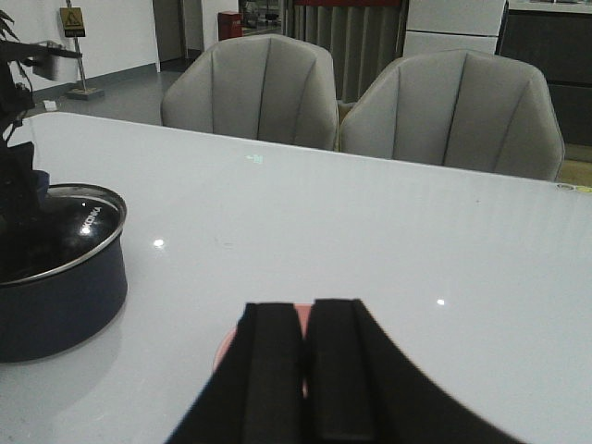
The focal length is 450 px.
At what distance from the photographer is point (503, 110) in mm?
1018

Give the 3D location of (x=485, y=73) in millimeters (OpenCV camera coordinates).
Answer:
(427, -319, 1050)

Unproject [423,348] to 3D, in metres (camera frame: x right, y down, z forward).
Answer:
(0.118, 0.130, 0.435)

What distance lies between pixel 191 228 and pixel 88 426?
310 millimetres

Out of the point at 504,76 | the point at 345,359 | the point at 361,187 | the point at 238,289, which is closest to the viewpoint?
the point at 345,359

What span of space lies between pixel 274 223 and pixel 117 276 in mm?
251

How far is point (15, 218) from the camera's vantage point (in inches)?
15.90

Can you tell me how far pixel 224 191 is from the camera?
28.83 inches

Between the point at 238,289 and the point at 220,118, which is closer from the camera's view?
the point at 238,289

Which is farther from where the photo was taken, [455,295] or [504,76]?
[504,76]

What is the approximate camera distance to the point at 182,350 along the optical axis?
1.385ft

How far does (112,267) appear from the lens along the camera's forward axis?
426 millimetres

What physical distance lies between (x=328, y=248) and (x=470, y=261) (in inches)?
6.97

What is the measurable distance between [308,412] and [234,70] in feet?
4.039

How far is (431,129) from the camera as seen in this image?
1.105m

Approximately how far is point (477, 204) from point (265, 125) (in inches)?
27.20

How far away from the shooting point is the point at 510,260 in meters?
0.572

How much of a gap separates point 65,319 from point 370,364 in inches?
14.99

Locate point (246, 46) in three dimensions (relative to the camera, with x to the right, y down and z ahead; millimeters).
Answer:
(-143, -445, 1223)

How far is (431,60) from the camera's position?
3.610 ft

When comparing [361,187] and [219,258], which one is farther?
[361,187]

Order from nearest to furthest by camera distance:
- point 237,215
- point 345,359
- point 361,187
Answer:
point 345,359, point 237,215, point 361,187

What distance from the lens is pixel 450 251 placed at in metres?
0.588
